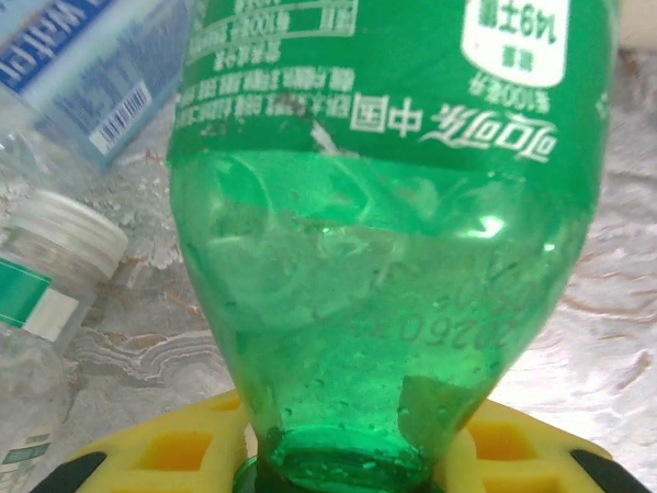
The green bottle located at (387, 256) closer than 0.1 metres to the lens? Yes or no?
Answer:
Yes
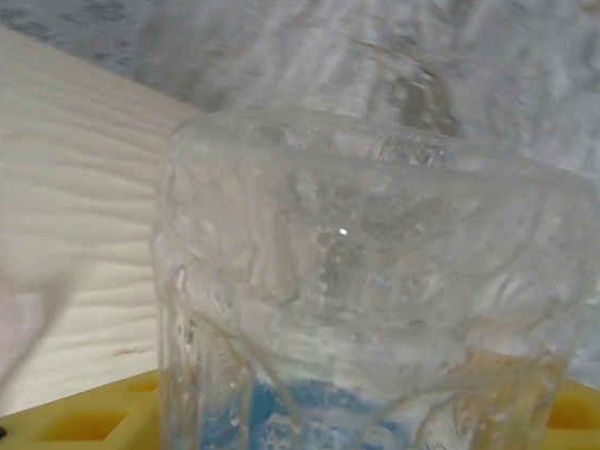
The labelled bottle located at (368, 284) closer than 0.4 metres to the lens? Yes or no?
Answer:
Yes
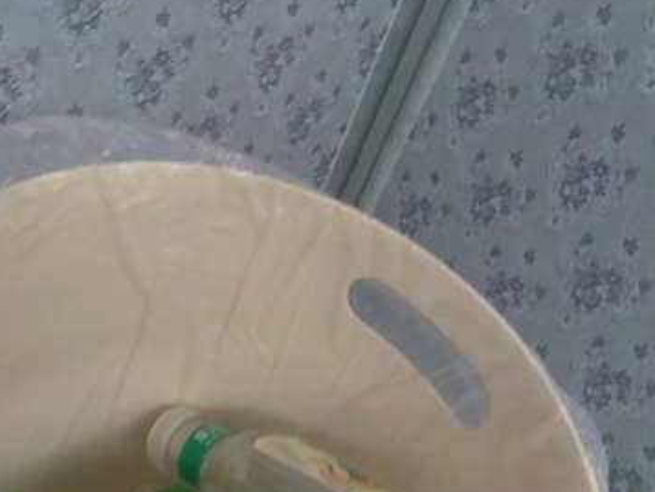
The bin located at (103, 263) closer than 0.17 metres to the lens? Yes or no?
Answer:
No
